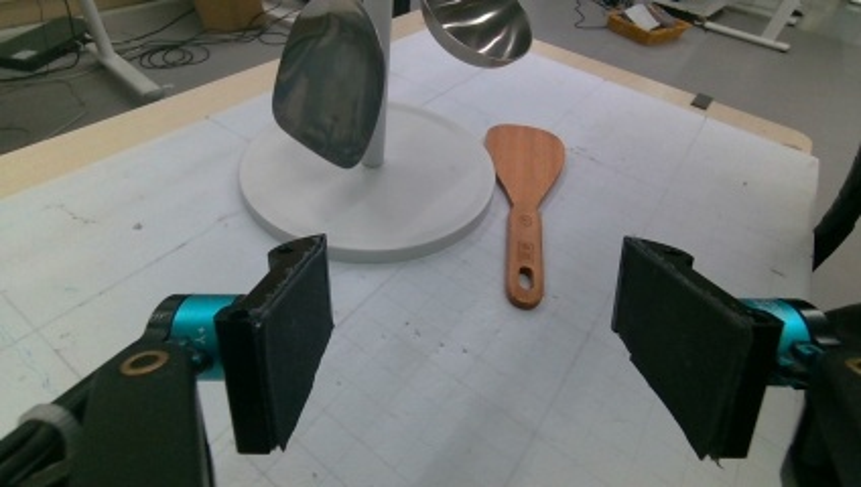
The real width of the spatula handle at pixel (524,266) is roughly 23 millimetres.
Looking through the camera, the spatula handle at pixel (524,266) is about 305 millimetres away.
